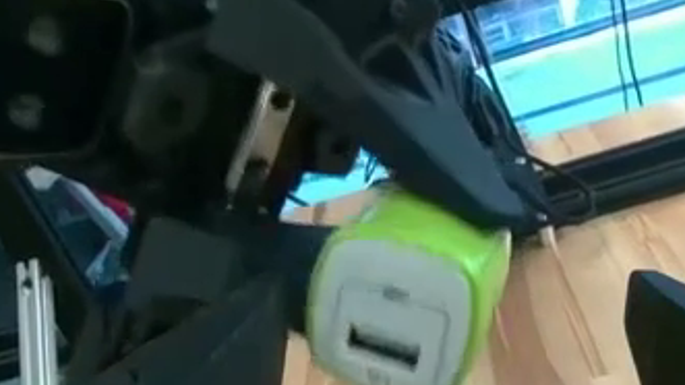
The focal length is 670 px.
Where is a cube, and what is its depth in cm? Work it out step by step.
Location: (398, 303)
Edges: (314, 264), (487, 333)
Apparent size = √((487 − 314)² + (333 − 264)²) = 186 px
True size ≈ 3.1 cm
Distance from the camera = focal length × true size ÷ apparent size = 670 × 3.1 ÷ 186 = 11.2 cm
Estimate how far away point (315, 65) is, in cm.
13.3
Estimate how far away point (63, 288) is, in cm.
57.3
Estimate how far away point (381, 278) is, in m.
0.11
